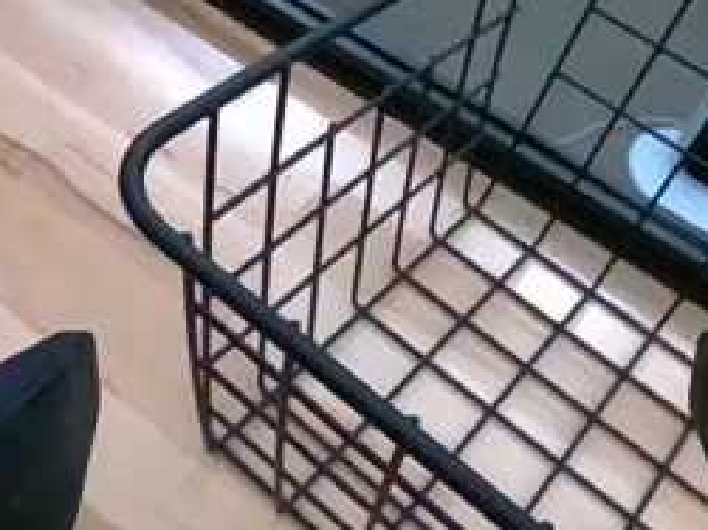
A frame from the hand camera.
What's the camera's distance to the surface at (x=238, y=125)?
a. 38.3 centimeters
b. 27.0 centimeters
a. 38.3 centimeters
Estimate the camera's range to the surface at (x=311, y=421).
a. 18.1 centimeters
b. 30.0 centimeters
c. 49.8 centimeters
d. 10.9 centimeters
b. 30.0 centimeters
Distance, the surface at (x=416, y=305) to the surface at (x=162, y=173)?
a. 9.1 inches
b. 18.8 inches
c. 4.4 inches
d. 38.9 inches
c. 4.4 inches
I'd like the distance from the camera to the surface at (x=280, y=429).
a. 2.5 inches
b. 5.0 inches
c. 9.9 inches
c. 9.9 inches
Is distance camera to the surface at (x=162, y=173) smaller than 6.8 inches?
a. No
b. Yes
a. No
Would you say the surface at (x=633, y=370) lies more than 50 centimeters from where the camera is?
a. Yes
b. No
b. No
